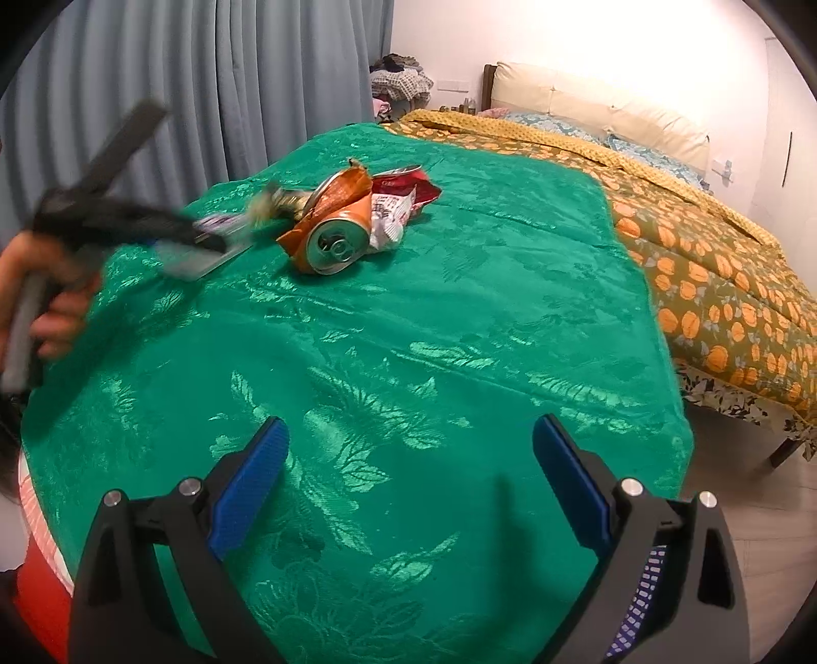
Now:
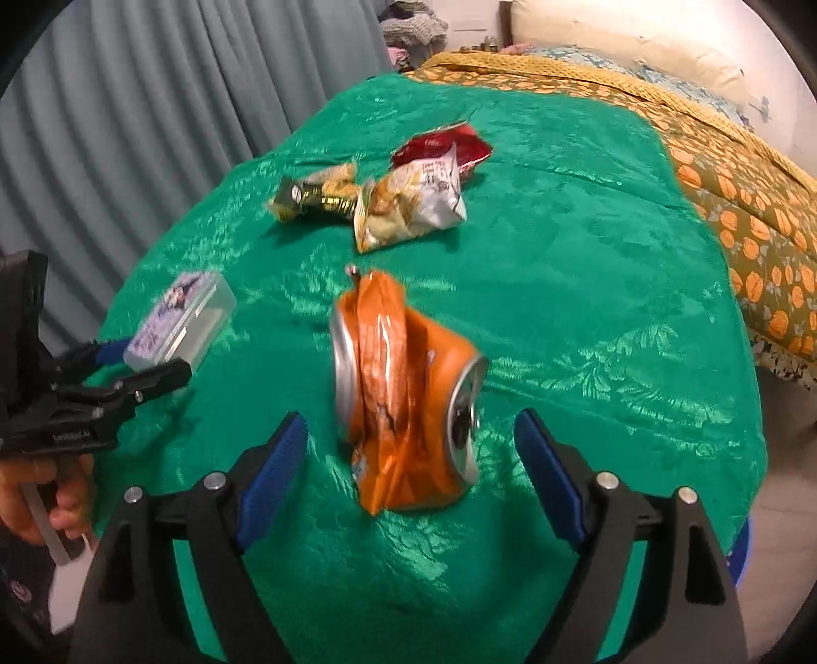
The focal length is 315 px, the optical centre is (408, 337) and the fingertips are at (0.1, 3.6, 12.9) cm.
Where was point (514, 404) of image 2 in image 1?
[426, 374]
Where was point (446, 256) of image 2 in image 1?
[384, 269]
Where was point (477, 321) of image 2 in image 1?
[403, 315]
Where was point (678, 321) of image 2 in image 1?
[592, 327]
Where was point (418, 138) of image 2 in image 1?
[377, 178]
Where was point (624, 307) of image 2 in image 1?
[538, 314]
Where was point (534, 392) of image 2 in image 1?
[446, 366]
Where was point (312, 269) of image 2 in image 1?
[272, 270]
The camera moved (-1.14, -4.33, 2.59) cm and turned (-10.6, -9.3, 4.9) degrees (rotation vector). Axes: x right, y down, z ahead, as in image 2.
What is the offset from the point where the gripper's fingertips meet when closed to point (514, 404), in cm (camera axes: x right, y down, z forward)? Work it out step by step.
Match in image 1: (426, 374)
Lens distortion: small
Without the rotation = (426, 374) rotated by (10.6, 9.3, -4.9) degrees = (479, 312)
Parallax in y = 312 - 404 = -92 px
Pixels from centre = 312 - 337 = -25 px
Depth = (focal length · move down - pixels from centre · move ahead) / parallax = (315 · (-4.33) - (-25) · 2.59) / (-92) = (-1363.95 - (-64.75)) / (-92) = -1299.2 / (-92) = 14.1 cm
Right of the camera ≈ 5.0 cm
Down from the camera ≈ 3.2 cm
Offset = (right, down, depth) - fingertips = (5.0, 3.2, 14.1) - (0.1, 3.6, 12.9) = (4.9, -0.4, 1.2) cm
Between the fingers? maybe
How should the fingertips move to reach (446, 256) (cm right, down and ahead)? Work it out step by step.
Match in image 1: (384, 269)
Lens distortion: small
Without the rotation = (384, 269) rotated by (10.6, 9.3, -4.9) degrees = (427, 205)
Parallax in y = 205 - 256 = -51 px
Pixels from centre = 205 - 337 = -132 px
Depth = (focal length · move down - pixels from centre · move ahead) / parallax = (315 · (-4.33) - (-132) · 2.59) / (-51) = (-1363.95 - (-341.88)) / (-51) = -1022.07 / (-51) = 20.0 cm
Right of the camera ≈ 2.4 cm
Down from the camera ≈ -5.3 cm
Offset = (right, down, depth) - fingertips = (2.4, -5.3, 20.0) - (0.1, 3.6, 12.9) = (2.3, -8.9, 7.1) cm
Between the fingers? no
